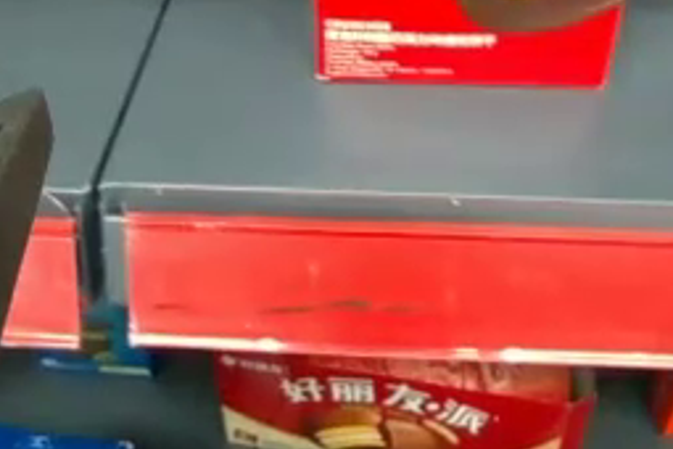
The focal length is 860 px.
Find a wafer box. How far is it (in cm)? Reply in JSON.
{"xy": [473, 423], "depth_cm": 58.3}
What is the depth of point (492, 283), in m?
0.252
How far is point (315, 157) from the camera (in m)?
0.271
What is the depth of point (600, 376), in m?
0.683
